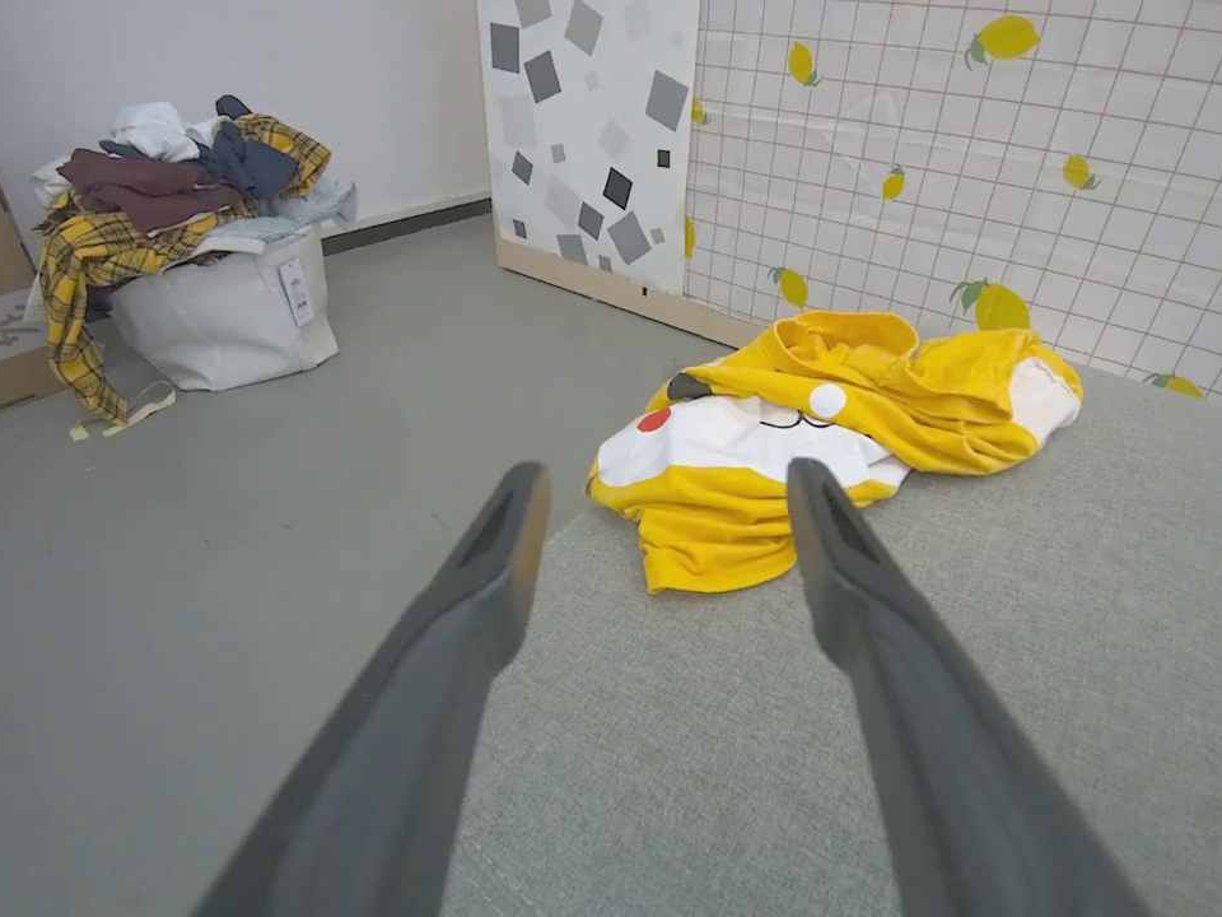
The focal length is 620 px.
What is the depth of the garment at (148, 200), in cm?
89.6
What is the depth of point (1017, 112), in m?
0.81
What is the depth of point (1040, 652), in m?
0.24
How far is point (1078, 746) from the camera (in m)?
0.21
